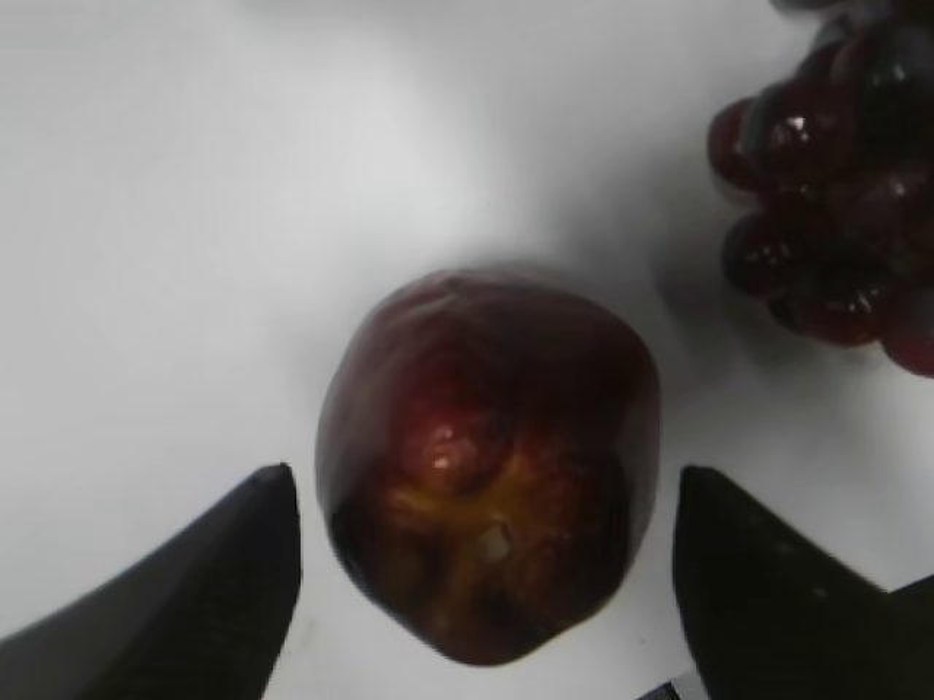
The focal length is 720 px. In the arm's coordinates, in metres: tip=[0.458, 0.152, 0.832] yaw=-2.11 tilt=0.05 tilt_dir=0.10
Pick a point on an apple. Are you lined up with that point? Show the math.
Apple: pixel (488, 461)
Spot straight below the gripper: (480, 515)
Error right in the image ~ 0.002 m
Error up in the image ~ 0.013 m
Image right, in the arm's axes = (cos(yaw), sin(yaw)) = (cos(-2.11), sin(-2.11)) = (-0.513, -0.858)
Image up, in the arm's axes = (-sin(yaw), cos(yaw)) = (0.858, -0.513)
Move = error right * image right + error up * image up = 0.002 * (-0.513, -0.858) + 0.013 * (0.858, -0.513) = (0.010, -0.008) m
New position = tip + move = (0.458, 0.152) + (0.010, -0.008) = (0.468, 0.144) m
Length of the move = sqrt(0.010**2 + (-0.008)**2) = 0.013 m
Lined up (within 0.02 m)? 0.013 < 0.02, so yes
